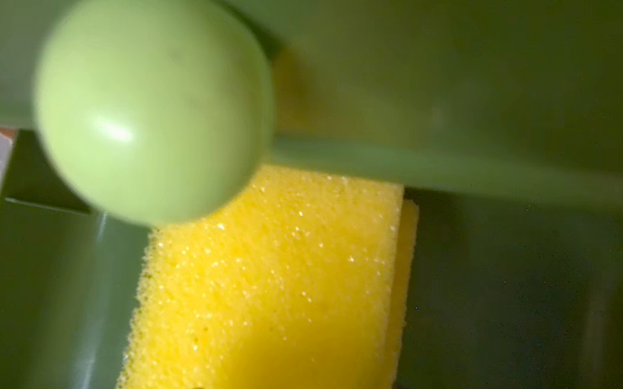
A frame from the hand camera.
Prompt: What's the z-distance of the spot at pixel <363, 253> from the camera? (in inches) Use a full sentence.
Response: The estimated depth of the spot at pixel <363, 253> from the camera is 3.9 in.

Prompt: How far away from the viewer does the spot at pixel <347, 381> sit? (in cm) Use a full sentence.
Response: The estimated depth of the spot at pixel <347, 381> from the camera is 9.5 cm.

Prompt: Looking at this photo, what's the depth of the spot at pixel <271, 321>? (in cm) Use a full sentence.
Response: Relative to the camera, the spot at pixel <271, 321> sits at a depth of 9.8 cm.

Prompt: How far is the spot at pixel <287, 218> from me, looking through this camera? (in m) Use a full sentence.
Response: In this image, the depth of the spot at pixel <287, 218> is roughly 0.101 m.

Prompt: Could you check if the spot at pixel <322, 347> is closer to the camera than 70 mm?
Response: no

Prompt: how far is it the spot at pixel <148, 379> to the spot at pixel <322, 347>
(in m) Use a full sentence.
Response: In the real scene, the spot at pixel <148, 379> and the spot at pixel <322, 347> are separated by 0.047 m, point to point.

